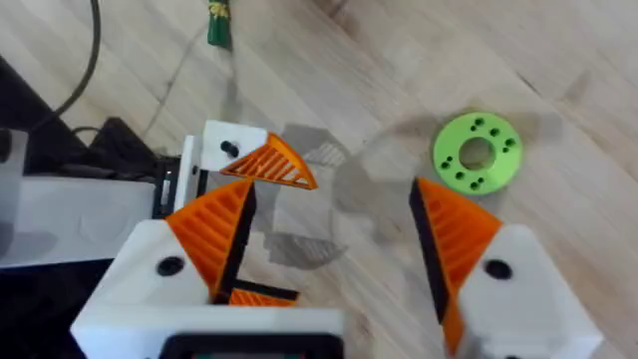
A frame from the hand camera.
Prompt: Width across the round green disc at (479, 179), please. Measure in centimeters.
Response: 8.8

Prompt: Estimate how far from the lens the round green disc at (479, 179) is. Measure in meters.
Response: 0.400

